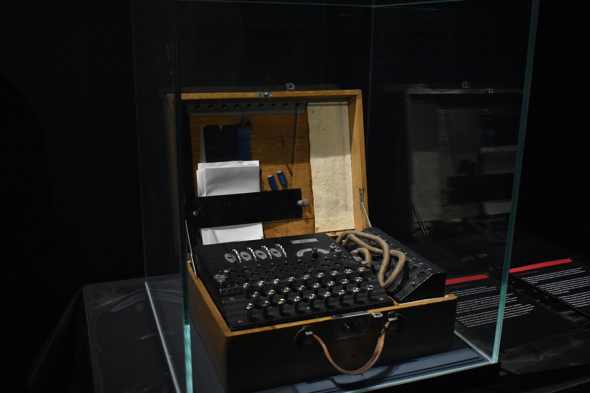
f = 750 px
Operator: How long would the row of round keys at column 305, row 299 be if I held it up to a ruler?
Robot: Probably 7.0 inches.
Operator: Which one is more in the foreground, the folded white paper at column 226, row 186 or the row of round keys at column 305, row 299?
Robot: That's the row of round keys.
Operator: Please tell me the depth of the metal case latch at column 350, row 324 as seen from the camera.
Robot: Somewhere near 41.2 inches.
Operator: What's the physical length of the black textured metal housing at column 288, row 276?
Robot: It's 10.9 inches long.
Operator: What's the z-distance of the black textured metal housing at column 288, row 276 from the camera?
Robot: It's roughly 43.8 inches from the lens.
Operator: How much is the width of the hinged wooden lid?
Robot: Best guess: 14.9 inches.
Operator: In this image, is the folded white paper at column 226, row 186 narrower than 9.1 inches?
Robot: Yes.
